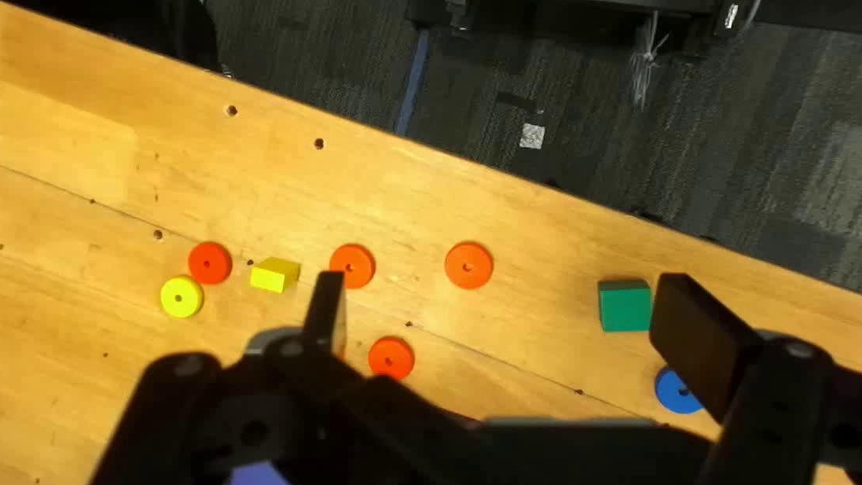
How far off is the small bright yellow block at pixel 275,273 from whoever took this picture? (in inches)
18.1 inches
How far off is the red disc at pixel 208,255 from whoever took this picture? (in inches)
19.5 inches
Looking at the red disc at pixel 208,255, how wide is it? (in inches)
1.5 inches
